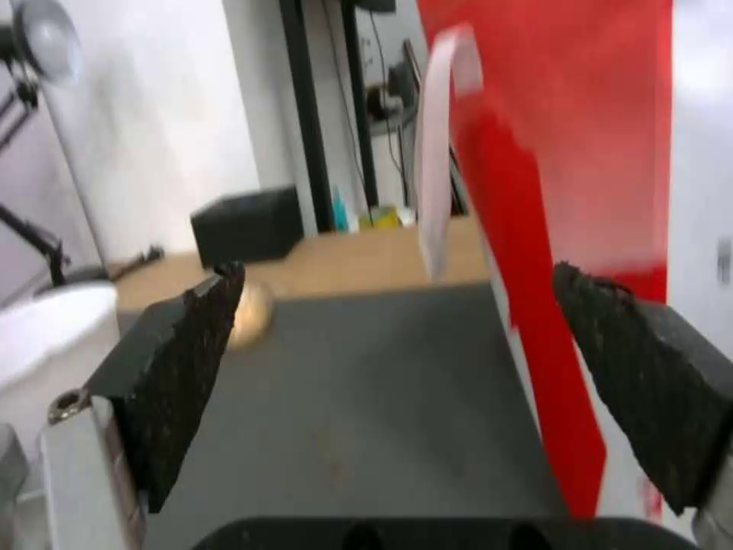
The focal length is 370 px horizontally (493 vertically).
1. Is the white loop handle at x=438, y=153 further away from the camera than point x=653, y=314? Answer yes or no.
Yes
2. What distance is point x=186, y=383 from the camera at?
9.0cm
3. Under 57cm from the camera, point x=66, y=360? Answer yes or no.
Yes
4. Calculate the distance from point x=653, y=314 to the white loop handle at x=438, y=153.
15.1cm
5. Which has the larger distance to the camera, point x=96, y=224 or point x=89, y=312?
Point x=96, y=224
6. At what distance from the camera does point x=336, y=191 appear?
114.7cm
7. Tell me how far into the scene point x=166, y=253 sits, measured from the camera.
100.0cm
